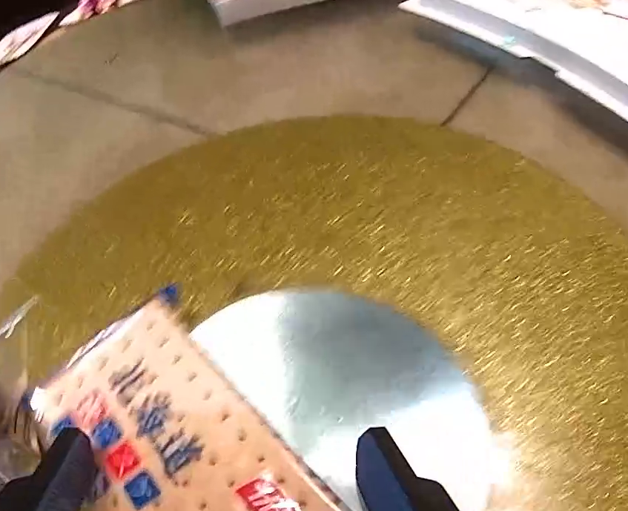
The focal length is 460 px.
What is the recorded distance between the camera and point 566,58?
22.6 cm

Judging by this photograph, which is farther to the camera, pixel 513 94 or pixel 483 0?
pixel 483 0

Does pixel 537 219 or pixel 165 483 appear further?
pixel 537 219

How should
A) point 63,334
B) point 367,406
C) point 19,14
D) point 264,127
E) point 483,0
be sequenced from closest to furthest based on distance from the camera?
1. point 367,406
2. point 63,334
3. point 264,127
4. point 483,0
5. point 19,14

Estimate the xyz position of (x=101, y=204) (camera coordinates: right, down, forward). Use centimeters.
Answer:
(-10.3, -2.8, 20.8)

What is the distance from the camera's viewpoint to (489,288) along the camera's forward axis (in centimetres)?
15.5

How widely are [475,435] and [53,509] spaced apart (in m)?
0.115

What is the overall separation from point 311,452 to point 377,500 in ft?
0.108

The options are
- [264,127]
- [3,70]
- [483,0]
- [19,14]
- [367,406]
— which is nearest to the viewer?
[367,406]

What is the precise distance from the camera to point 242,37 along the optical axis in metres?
0.319

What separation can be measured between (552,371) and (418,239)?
6.9 centimetres

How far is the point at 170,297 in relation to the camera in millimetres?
167

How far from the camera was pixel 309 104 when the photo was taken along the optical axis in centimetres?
25.2

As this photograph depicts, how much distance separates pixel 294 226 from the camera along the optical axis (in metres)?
0.182

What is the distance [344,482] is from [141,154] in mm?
220

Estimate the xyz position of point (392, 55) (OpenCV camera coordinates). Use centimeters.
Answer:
(5.5, -12.9, 27.4)

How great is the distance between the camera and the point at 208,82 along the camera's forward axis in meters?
0.289

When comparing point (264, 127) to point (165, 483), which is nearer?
point (165, 483)

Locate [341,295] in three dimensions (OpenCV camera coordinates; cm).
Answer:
(0.9, 1.3, 15.5)

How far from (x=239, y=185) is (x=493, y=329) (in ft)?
0.398

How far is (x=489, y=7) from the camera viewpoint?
0.838 feet

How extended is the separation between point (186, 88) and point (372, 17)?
0.487 feet

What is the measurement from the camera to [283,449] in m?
0.105
